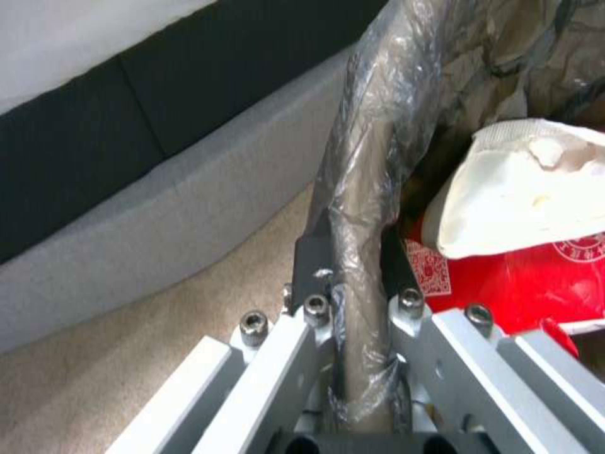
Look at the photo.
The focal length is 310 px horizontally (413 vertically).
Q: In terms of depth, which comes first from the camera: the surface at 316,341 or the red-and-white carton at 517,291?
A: surface at 316,341
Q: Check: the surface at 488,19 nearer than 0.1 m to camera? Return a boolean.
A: False
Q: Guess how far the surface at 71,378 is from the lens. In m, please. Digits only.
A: 0.445
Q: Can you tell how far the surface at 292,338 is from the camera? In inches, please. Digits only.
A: 3.2
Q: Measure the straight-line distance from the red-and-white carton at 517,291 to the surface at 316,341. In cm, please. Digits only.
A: 15.6
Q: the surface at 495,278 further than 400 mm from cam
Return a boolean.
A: False
